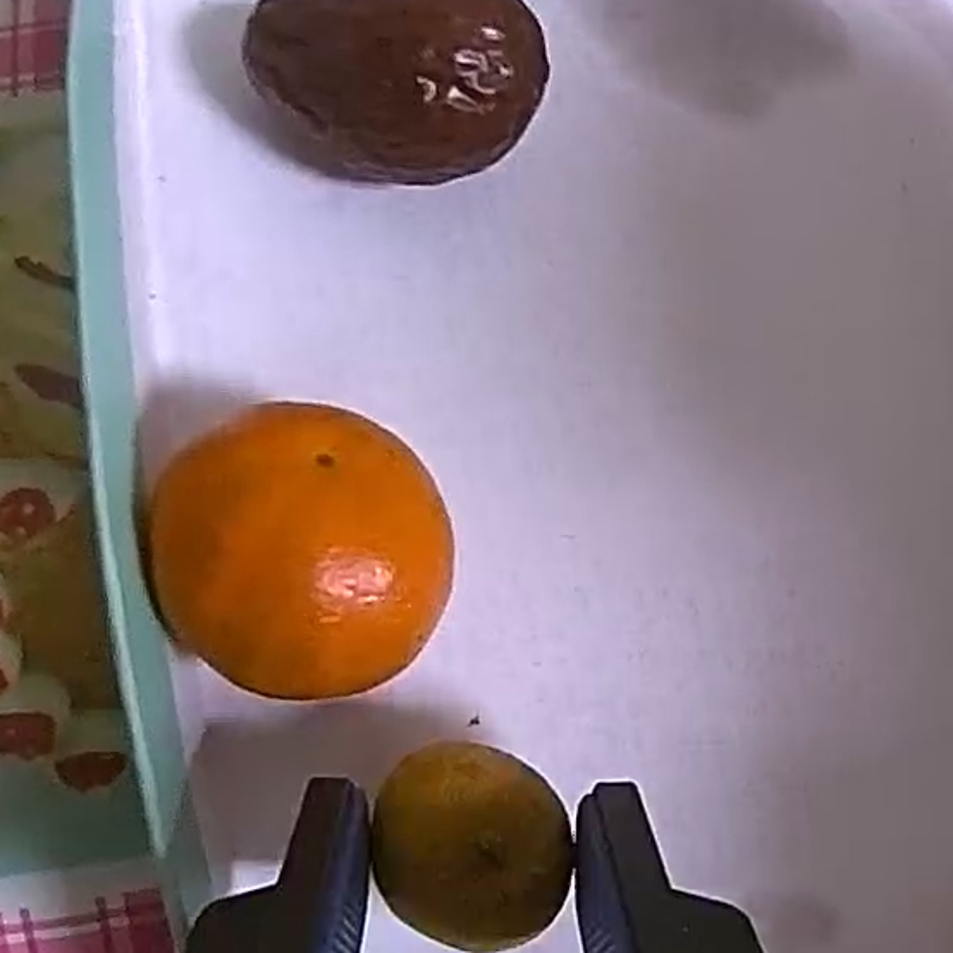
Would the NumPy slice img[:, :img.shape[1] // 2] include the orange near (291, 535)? yes
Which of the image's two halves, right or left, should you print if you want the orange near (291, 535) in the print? left
